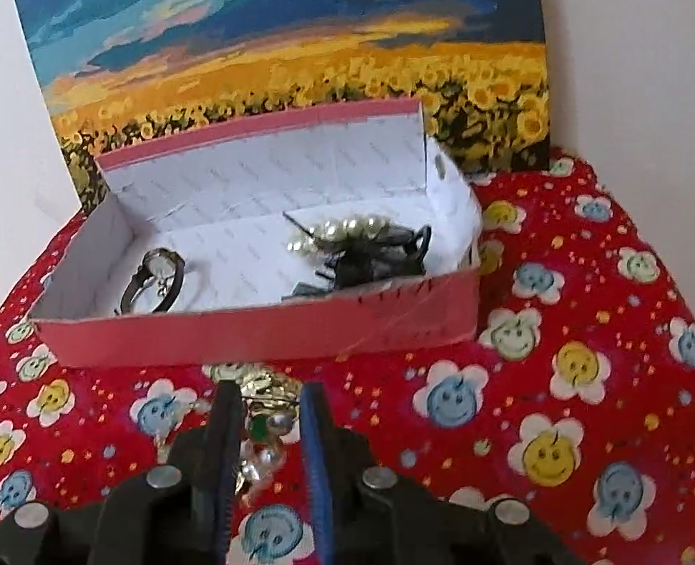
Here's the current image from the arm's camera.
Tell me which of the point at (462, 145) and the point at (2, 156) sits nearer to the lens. the point at (462, 145)
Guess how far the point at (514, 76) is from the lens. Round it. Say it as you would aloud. thirty-four centimetres
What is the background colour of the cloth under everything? The cloth has a red background.
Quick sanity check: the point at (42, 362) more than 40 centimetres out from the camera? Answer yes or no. no
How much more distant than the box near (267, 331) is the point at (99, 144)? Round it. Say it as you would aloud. sixteen centimetres
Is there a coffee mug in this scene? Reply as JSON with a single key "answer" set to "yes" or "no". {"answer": "no"}
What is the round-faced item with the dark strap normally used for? It is a wristwatch, normally worn to tell the time.
